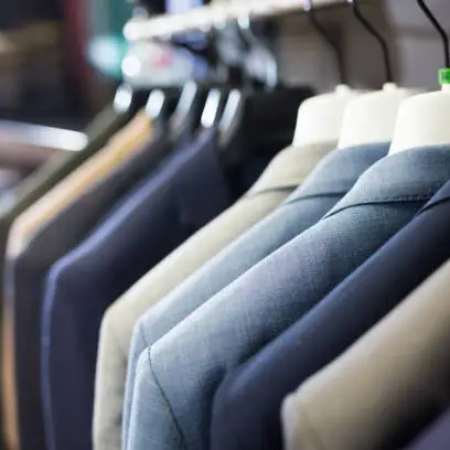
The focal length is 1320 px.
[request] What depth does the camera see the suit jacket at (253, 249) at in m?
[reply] 1.31 metres.
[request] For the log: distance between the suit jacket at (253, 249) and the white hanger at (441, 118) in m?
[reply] 0.23 metres.
